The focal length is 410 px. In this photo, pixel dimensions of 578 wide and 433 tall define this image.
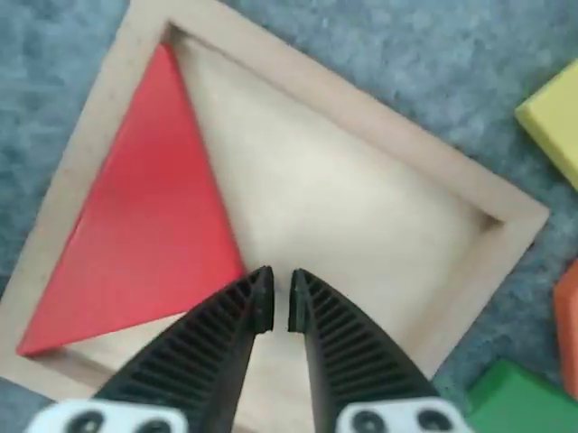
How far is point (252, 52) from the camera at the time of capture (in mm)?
103

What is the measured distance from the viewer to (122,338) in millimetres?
132

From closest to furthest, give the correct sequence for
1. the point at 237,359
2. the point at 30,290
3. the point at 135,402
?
1. the point at 135,402
2. the point at 237,359
3. the point at 30,290

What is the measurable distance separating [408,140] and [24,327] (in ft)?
0.402

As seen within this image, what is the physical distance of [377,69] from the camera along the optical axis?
11.2 centimetres

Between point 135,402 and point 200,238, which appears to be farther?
point 200,238

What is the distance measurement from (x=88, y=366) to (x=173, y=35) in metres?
0.104

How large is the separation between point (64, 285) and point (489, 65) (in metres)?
0.134

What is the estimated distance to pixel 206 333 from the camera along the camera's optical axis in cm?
9.5

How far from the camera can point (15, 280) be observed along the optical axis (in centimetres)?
11.9

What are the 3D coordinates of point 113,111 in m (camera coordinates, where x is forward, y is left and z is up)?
(0.108, 0.045, 0.026)

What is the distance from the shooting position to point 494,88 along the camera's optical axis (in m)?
0.114

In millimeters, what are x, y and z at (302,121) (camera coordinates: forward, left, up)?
(112, -5, 25)

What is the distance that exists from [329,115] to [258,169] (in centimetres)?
2.5

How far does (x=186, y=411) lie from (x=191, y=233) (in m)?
0.051

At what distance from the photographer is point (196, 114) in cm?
11.3

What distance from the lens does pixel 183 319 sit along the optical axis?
0.320 feet

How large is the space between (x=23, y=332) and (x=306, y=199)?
0.305ft

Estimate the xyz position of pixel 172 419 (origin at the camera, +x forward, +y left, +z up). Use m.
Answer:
(0.071, 0.019, -0.036)

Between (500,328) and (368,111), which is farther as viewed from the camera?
(500,328)

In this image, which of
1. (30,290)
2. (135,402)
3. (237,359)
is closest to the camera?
(135,402)

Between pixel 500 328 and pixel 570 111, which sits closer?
pixel 570 111

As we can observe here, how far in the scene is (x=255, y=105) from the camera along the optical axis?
0.112 m
